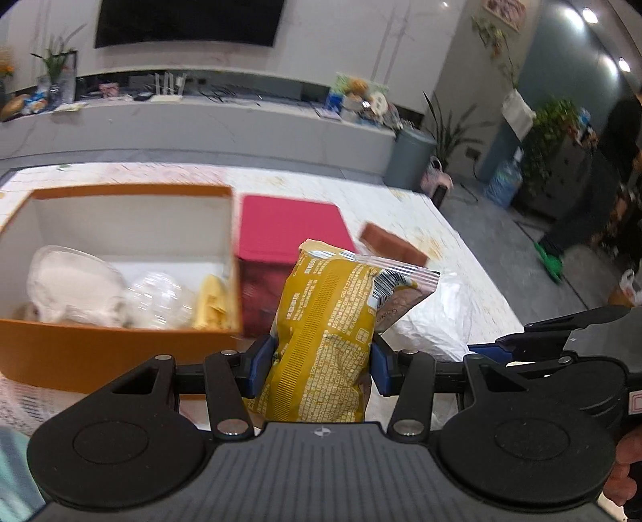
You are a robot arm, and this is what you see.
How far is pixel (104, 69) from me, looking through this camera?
1193mm

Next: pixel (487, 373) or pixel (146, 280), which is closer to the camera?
pixel (487, 373)

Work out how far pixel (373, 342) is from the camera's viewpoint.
129mm

